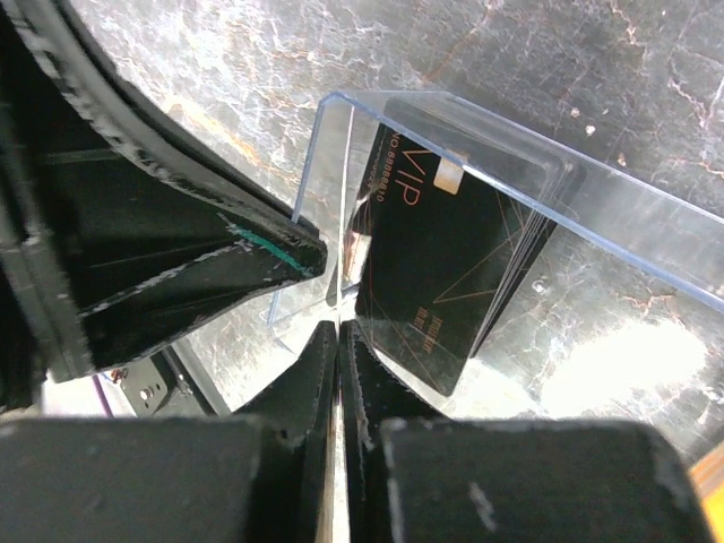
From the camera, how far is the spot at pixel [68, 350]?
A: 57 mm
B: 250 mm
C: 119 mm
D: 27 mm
C
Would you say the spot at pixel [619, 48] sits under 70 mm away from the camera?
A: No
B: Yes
A
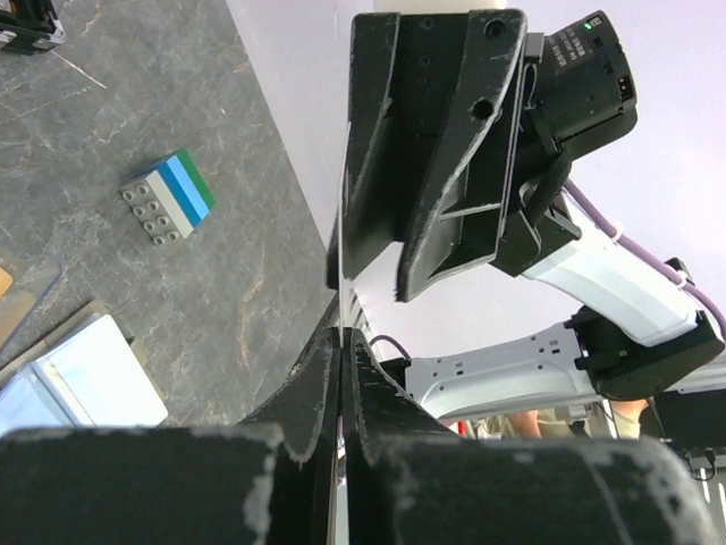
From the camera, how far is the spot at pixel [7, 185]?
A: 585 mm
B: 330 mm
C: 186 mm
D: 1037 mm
B
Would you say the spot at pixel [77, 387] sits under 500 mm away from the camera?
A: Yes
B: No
A
